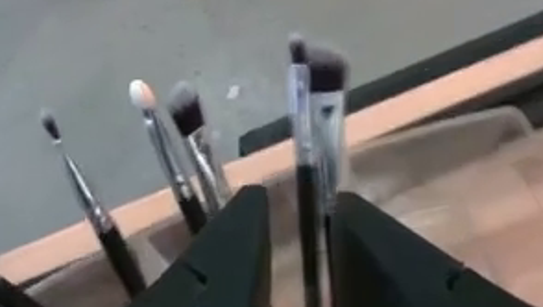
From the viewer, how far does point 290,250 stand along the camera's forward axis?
243 mm

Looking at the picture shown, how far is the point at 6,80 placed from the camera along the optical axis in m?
1.296

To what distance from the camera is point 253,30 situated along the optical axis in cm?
130.4

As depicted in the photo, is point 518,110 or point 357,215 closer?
point 357,215

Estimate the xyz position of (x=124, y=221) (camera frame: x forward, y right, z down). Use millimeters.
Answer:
(251, -62, 28)

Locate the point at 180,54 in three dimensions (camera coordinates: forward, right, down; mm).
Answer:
(1292, -201, -217)

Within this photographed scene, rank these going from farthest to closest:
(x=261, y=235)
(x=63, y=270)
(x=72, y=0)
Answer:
(x=72, y=0)
(x=63, y=270)
(x=261, y=235)

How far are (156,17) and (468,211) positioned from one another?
118.4 centimetres

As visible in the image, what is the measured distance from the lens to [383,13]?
1297 millimetres

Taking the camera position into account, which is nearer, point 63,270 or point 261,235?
point 261,235

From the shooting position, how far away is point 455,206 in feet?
0.834

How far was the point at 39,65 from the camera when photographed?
1.306 m

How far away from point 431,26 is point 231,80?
0.442 meters

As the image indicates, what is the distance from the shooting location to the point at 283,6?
132.4 centimetres

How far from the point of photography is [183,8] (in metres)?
1.341

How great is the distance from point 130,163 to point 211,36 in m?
0.335

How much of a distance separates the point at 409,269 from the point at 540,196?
0.205 meters

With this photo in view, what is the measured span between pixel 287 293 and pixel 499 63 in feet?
0.461

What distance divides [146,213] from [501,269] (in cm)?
14.6

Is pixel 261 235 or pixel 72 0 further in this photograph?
pixel 72 0

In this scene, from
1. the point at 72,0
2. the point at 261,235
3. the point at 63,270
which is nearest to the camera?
the point at 261,235

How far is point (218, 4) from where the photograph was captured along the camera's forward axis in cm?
133.9

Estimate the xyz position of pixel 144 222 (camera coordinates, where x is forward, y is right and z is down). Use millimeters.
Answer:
(249, -53, 28)
